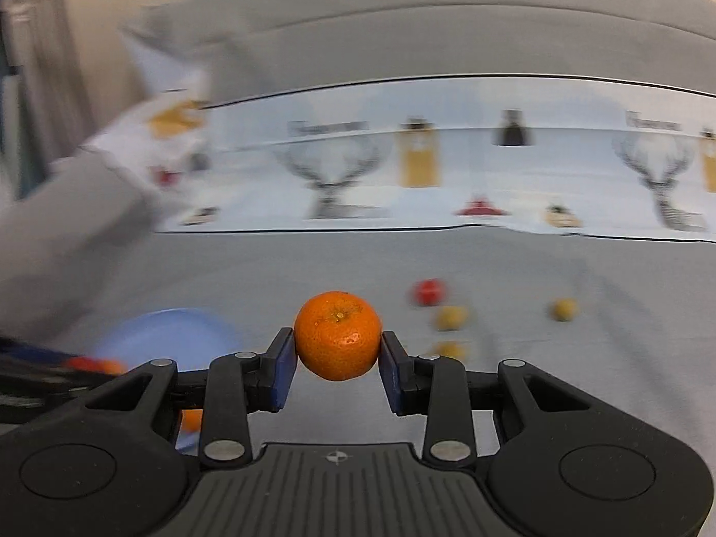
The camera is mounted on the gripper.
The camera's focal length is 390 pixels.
**Question:** To tow the light blue plate seen at (192, 336) closer to the centre of the photo, which side of it should the rope be tied to, right or left?
**Answer:** right

**Question:** Pushing the light blue plate seen at (192, 336) leftward: does that bring it nearer the image centre?
**Answer:** no

